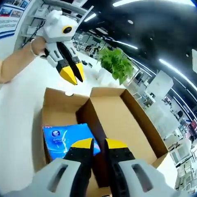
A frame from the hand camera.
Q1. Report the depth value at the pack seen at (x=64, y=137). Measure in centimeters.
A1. 16.0 centimeters

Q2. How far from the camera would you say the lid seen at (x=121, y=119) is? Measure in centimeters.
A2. 24.4 centimeters

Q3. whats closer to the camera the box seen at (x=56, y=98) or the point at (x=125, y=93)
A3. the box seen at (x=56, y=98)

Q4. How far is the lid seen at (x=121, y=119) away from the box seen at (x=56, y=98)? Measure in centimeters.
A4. 20.5 centimeters

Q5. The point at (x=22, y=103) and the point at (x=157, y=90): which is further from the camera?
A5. the point at (x=157, y=90)

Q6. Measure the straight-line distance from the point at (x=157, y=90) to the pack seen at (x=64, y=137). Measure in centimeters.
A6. 542.8 centimeters

